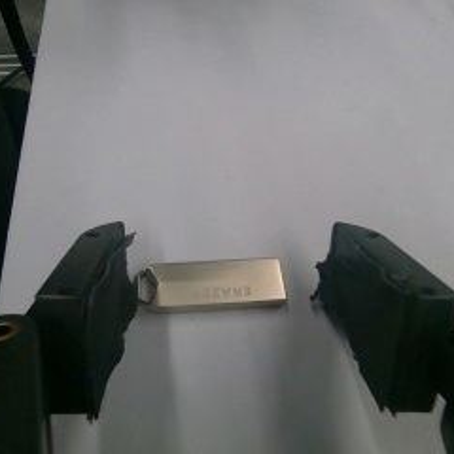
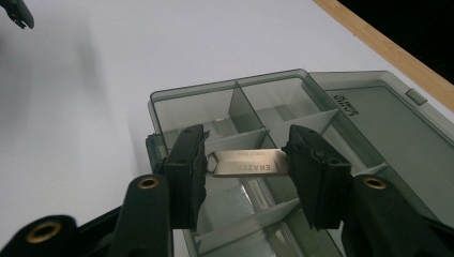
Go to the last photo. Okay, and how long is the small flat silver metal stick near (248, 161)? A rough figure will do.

3 cm

